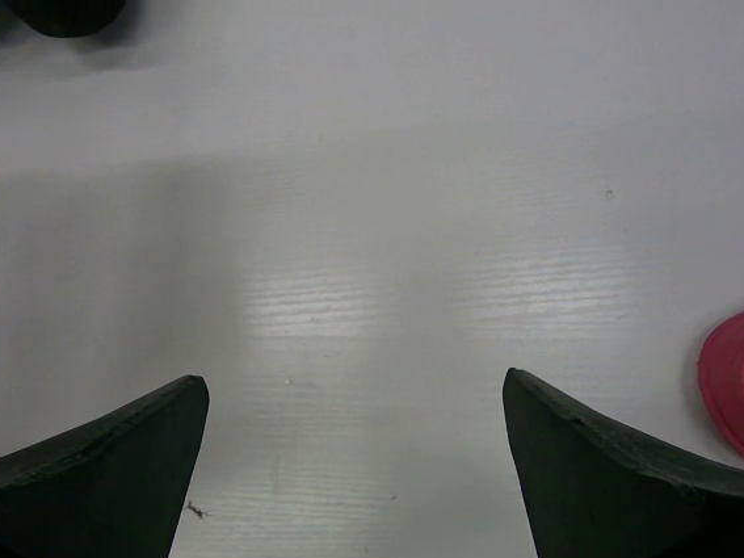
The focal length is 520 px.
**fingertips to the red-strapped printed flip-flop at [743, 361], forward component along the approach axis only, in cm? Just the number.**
5.2

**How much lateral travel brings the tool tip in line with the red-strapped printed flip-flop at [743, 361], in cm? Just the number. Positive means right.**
17.3

